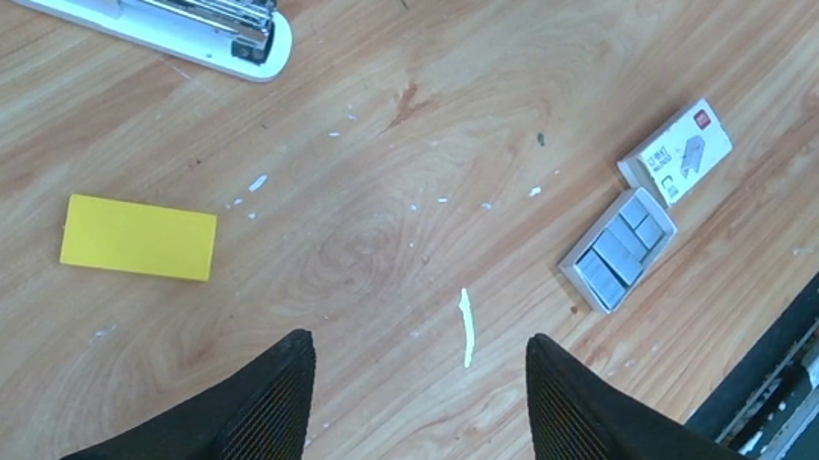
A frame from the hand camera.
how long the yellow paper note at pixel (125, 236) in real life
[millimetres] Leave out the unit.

49

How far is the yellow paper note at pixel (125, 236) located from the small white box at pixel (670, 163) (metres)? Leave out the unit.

0.242

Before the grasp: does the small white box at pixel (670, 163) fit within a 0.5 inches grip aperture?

no

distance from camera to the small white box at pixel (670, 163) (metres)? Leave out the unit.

0.313

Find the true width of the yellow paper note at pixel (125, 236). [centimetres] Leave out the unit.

2.4

